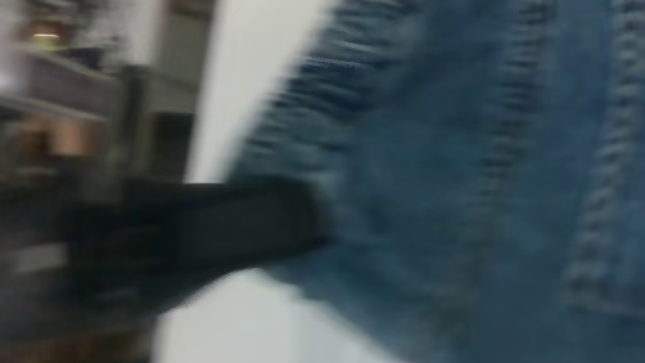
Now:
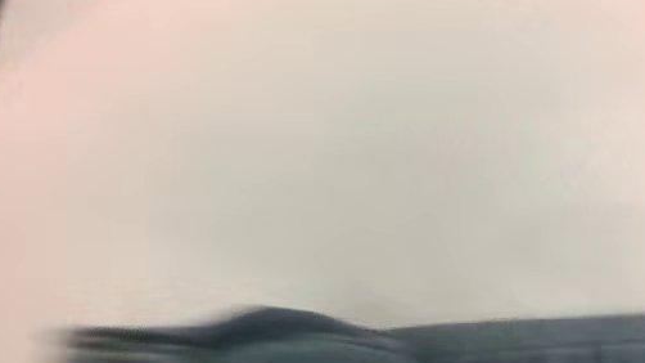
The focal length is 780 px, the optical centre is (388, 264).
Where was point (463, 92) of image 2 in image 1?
out of view
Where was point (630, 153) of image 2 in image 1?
out of view
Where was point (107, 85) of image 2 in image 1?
out of view
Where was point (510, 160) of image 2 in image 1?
out of view
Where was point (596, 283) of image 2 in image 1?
out of view
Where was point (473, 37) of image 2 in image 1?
out of view
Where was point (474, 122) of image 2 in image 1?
out of view
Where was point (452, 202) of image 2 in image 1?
out of view
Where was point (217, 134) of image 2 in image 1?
out of view
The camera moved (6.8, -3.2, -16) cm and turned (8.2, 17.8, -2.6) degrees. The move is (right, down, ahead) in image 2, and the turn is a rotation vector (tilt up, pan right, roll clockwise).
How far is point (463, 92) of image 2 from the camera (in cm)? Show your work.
Match in image 1: out of view, so can't triangulate
Depth ≈ 38.3 cm
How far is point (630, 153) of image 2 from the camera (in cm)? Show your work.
Match in image 1: out of view, so can't triangulate
Depth ≈ 32.0 cm
